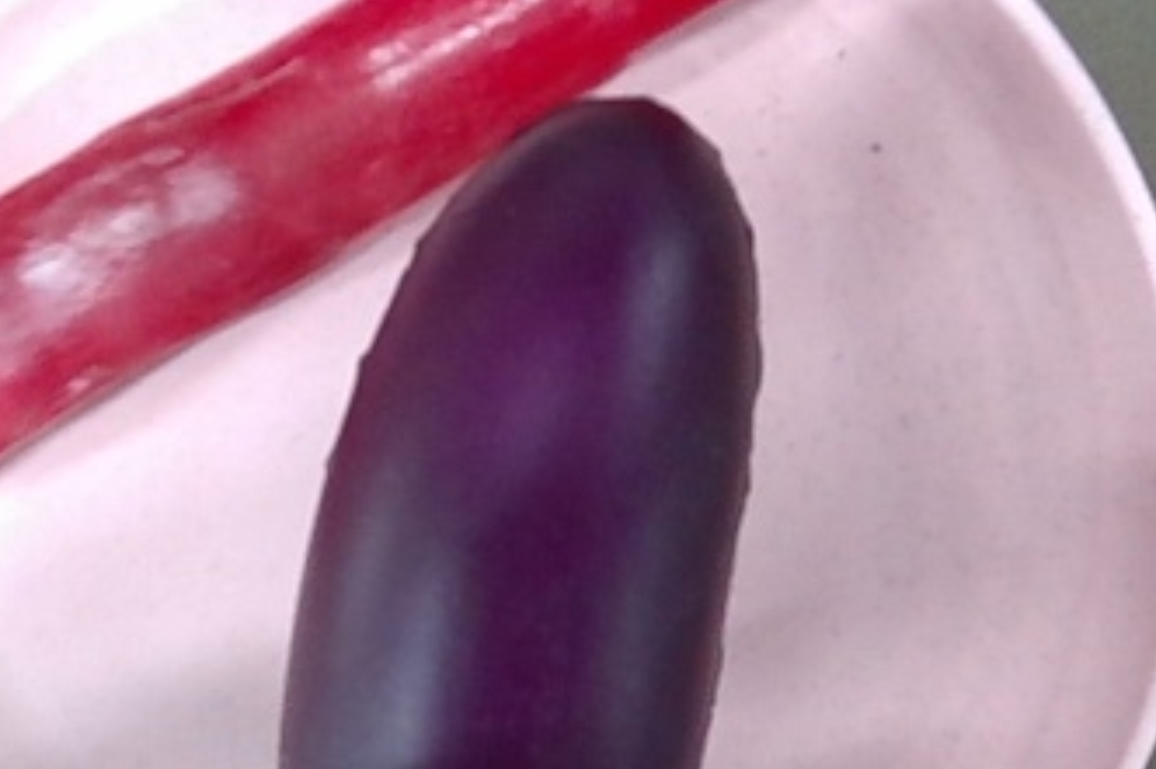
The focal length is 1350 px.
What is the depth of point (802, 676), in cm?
18.6
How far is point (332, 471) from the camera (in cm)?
11.9
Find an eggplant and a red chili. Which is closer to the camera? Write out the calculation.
Eggplant: pixel (520, 617), depth ≈ 10.6 cm
Red chili: pixel (255, 179), depth ≈ 14.9 cm
Depths: 10.6 < 14.9
Closer: eggplant
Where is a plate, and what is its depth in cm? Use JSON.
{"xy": [987, 652], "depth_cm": 17.7}
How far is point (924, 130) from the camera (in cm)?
15.6
